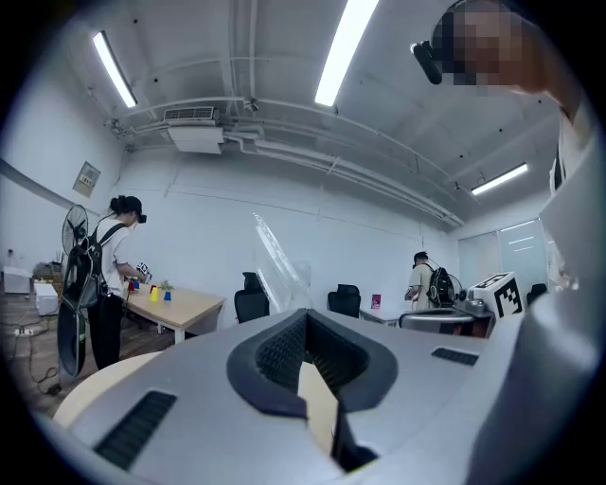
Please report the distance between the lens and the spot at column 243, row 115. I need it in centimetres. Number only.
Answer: 167.0
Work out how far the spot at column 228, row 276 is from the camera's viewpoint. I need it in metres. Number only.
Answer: 1.748
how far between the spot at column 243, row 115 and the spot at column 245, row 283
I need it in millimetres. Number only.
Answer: 2396
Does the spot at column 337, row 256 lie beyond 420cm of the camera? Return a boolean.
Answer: false
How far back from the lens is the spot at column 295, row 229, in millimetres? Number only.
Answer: 2069
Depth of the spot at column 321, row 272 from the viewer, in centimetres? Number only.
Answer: 200.1
